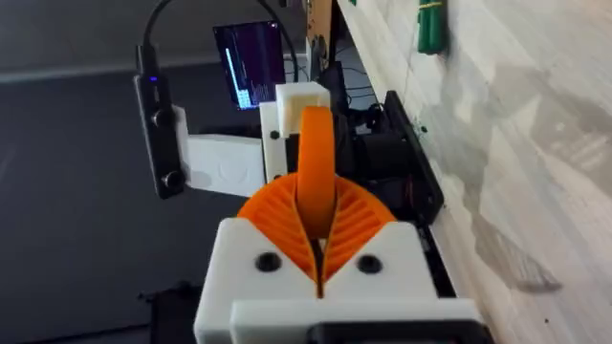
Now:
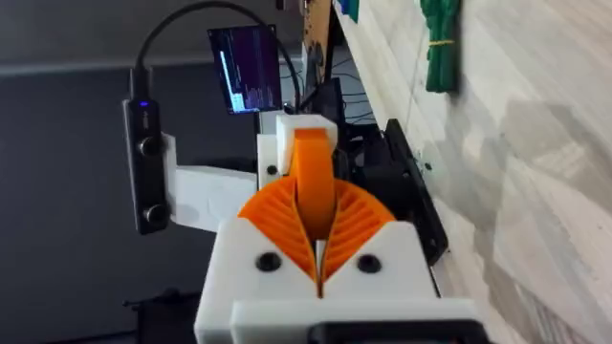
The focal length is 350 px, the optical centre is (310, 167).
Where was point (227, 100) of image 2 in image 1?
[233, 96]
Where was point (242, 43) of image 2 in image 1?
[246, 40]
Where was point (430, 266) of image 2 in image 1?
[429, 227]
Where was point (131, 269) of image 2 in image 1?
[145, 265]
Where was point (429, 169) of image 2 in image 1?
[425, 132]
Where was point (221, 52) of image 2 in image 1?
[226, 49]
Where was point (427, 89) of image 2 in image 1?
[419, 51]
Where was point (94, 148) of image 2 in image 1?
[105, 148]
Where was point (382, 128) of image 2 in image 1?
[382, 101]
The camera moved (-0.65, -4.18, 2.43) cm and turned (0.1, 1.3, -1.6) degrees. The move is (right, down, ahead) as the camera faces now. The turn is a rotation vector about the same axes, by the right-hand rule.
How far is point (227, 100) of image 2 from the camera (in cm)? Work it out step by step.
Match in image 1: (233, 96)
Lens distortion: small
With the camera's turn undone = (233, 96) rotated by (-0.1, -1.3, 1.6) degrees = (227, 94)
Disparity in y = 94 - 100 = -6 px, too small to triangulate
Depth ≈ 238.3 cm
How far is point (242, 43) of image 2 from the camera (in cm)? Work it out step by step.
Match in image 1: (246, 40)
Lens distortion: small
With the camera's turn undone = (246, 40) rotated by (-0.1, -1.3, 1.6) degrees = (241, 38)
Disparity in y = 38 - 43 = -5 px, too small to triangulate
Depth ≈ 205.0 cm
